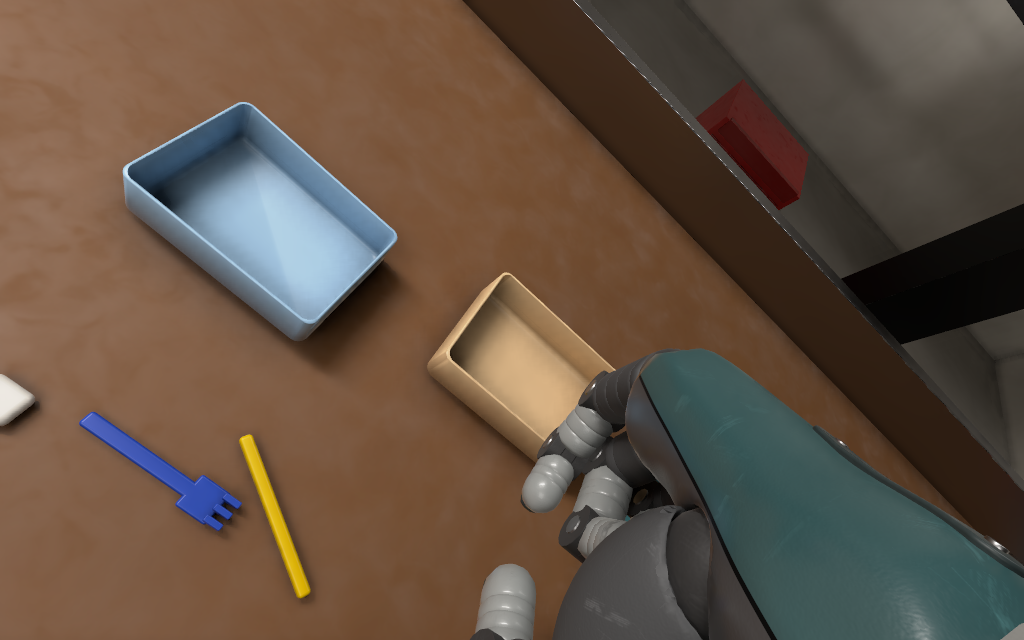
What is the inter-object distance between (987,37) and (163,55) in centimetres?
422.6

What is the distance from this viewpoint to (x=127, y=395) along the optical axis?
15.15 inches

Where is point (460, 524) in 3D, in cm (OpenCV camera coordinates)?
(-4.7, 18.8, 48.3)

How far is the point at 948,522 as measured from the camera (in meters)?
0.072

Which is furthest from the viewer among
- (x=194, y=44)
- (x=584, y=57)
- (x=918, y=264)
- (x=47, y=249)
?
(x=918, y=264)

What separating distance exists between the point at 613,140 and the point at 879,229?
416.5 cm

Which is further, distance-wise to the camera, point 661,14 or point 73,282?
point 661,14

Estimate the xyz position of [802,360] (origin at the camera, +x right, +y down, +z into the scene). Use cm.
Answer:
(50.4, 7.0, 90.9)

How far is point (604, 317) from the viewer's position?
0.684 meters

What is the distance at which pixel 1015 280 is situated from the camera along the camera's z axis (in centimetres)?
159.6

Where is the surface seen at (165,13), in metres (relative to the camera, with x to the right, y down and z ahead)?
(-0.337, -0.298, 0.510)

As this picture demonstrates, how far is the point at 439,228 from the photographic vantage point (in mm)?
593

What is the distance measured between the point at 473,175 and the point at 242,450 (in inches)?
15.96

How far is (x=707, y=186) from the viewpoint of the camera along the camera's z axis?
0.790 meters

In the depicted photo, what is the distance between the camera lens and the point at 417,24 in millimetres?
696

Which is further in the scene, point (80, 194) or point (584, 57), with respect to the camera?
point (584, 57)

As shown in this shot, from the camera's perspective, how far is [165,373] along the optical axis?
0.402m

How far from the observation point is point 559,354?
0.611 meters

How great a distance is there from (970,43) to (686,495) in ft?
14.210

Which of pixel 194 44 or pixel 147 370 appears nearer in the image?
pixel 147 370

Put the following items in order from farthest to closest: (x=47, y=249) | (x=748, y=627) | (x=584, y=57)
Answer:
(x=584, y=57) → (x=47, y=249) → (x=748, y=627)

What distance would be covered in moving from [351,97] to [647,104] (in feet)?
1.341

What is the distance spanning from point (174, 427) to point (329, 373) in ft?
0.400
